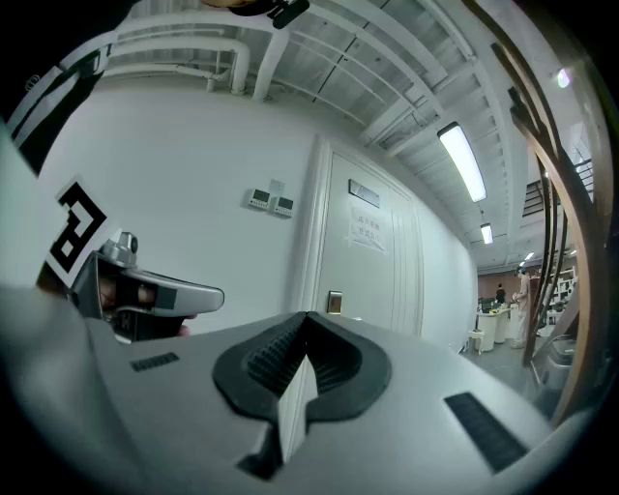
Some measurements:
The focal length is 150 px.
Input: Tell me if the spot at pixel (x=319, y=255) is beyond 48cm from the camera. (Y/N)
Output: Y
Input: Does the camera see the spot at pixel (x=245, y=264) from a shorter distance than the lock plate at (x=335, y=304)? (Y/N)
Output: Y
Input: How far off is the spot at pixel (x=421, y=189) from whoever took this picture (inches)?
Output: The depth is 58.3in.
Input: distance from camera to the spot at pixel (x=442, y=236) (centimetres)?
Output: Roughly 150.5cm.
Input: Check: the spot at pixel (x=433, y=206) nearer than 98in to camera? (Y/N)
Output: Y
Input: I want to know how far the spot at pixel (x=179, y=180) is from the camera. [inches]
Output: The spot at pixel (x=179, y=180) sits about 18.3in away.
